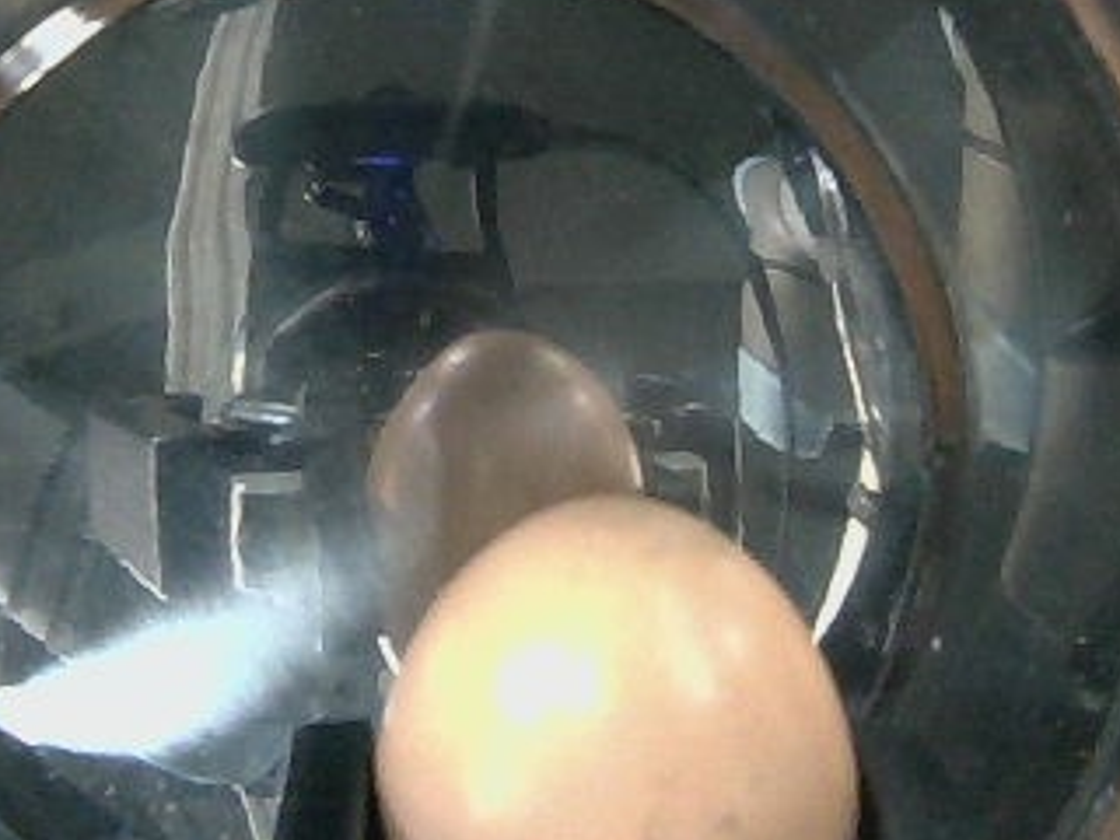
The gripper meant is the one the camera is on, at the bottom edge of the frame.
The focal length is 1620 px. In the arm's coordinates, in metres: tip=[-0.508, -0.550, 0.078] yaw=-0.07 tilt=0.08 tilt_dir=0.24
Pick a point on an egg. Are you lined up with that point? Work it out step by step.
Egg: at (614, 747)
Where the gripper would land: (603, 817)
Error right in the picture ≈ -0.003 m
Error up in the picture ≈ 0.019 m
Picture right, in the arm's axes = (cos(yaw), sin(yaw)) = (cos(-0.07), sin(-0.07)) = (0.998, -0.070)
Picture up, in the arm's axes = (-sin(yaw), cos(yaw)) = (0.070, 0.998)
Move = error right × picture right + error up × picture up = -0.003 × (0.998, -0.070) + 0.019 × (0.070, 0.998) = (-0.002, 0.019) m
New position = tip + move = (-0.508, -0.550) + (-0.002, 0.019) = (-0.510, -0.531) m
Length of the move = √((-0.002)² + 0.019²) = 0.019 m
Lined up (within 0.02 m)? 0.019 < 0.02, so yes
